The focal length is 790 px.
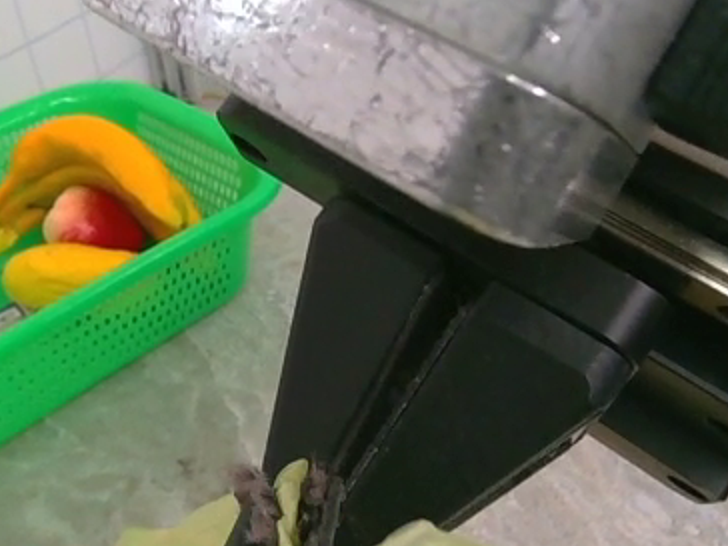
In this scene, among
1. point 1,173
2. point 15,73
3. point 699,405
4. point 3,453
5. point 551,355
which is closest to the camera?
point 551,355

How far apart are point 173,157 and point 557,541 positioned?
1.278 ft

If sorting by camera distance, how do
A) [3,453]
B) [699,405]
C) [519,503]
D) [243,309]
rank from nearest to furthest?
[699,405], [519,503], [3,453], [243,309]

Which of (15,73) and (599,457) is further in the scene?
(15,73)

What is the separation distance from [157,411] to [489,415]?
40.9cm

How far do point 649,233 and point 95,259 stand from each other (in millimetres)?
461

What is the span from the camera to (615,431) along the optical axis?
145 millimetres

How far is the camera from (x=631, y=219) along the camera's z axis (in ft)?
0.370

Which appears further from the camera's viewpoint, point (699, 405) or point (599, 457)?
point (599, 457)

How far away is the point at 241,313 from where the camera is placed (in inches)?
21.68

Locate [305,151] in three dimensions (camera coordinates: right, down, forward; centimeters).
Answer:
(-0.9, -1.8, 11.4)

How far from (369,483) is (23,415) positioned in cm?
40.2

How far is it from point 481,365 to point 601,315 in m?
0.016

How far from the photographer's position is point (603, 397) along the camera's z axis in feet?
0.332

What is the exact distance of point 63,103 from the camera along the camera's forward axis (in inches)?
24.30

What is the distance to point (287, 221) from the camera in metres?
0.637

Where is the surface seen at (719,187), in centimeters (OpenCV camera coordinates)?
(4.7, -1.2, 11.0)

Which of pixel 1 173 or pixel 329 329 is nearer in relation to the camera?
pixel 329 329

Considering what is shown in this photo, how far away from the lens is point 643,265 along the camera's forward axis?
0.372 ft

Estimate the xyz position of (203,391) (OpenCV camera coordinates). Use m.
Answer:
(-0.103, 0.075, 0.493)

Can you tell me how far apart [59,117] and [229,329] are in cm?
21.1

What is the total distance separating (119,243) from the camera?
570 millimetres

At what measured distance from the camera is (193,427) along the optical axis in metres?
0.471
